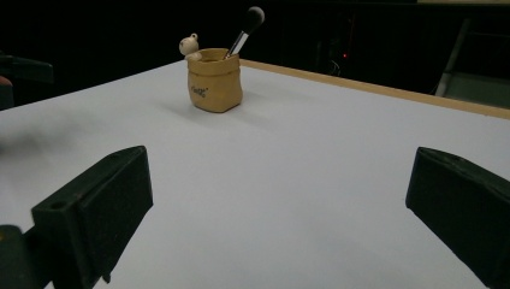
teleop here, will the cup fit between the pads at 110mm open? -> Yes.
dist the cup at (214, 89) to the makeup brush at (254, 18)? -> 109mm.
